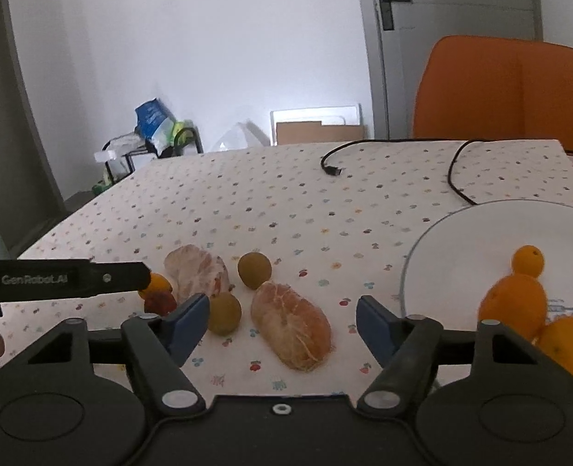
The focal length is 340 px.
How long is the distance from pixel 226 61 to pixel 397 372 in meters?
1.844

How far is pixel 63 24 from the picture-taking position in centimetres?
169.2

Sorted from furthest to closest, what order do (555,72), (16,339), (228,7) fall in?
(228,7) > (555,72) > (16,339)

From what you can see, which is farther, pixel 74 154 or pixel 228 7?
pixel 74 154

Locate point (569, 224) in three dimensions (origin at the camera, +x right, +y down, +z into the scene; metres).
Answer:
(0.217, -0.004, 0.198)

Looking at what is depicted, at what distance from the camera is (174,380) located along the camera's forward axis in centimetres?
6.3

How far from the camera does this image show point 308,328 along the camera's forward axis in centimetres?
19.0

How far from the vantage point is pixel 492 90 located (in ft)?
1.750

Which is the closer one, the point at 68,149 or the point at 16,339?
the point at 16,339

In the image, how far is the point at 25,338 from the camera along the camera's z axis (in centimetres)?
22.9

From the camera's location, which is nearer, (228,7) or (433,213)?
(433,213)

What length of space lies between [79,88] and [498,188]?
2520 mm

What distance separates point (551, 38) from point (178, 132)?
76.81 inches

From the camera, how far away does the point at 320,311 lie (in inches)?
7.93

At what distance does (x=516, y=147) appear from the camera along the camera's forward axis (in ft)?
1.267

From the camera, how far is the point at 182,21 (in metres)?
1.550

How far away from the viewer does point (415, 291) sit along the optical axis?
0.575 feet

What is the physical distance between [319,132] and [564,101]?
1240 mm

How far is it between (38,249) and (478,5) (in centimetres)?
174.6

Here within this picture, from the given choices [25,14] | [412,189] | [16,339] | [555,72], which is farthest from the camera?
[25,14]

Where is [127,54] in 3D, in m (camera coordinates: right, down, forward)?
(-0.969, -1.073, 1.732)

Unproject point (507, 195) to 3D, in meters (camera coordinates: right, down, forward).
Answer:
(0.227, -0.036, 0.301)

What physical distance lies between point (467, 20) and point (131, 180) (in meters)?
1.520
